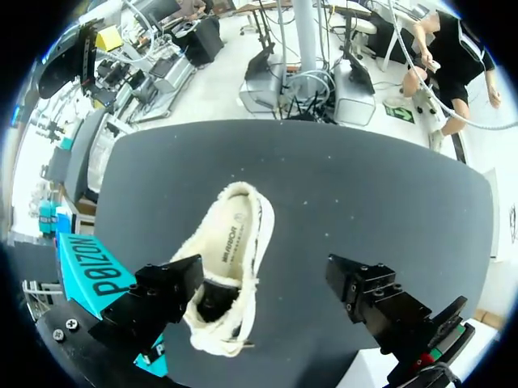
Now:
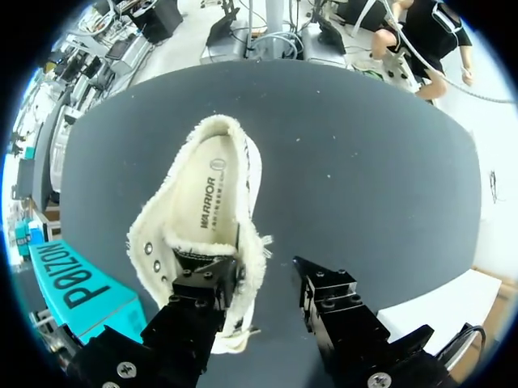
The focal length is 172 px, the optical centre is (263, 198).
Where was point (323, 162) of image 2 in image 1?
[325, 221]
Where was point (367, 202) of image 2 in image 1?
[359, 256]
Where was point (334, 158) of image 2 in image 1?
[335, 218]
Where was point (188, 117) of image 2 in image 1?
[221, 166]
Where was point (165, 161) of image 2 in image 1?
[201, 202]
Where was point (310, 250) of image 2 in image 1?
[304, 289]
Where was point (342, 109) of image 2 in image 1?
[350, 172]
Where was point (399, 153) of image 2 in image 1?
[399, 212]
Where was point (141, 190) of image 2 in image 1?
[178, 220]
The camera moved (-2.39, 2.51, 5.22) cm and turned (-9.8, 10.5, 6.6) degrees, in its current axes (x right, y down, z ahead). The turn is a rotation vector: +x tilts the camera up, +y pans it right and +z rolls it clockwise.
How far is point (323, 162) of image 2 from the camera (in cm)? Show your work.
Same point in image 1: (325, 221)
Lens distortion: small
Without the rotation = (325, 221) rotated by (9.8, -10.5, -6.6) degrees = (291, 186)
Disparity in x = 291 - 323 = -32 px
Pixels from centre = 291 - 263 = 28 px
Depth = (focal length * move right - pixels from centre * move ahead) / disparity = (172 * (-2.39) - 28 * 5.22) / (-32) = (-411.08 - 146.16) / (-32) = -557.24 / (-32) = 17.4 cm
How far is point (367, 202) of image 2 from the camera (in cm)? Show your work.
Same point in image 1: (359, 256)
Lens distortion: too large to triangulate
Estimated depth ~ 17.6 cm
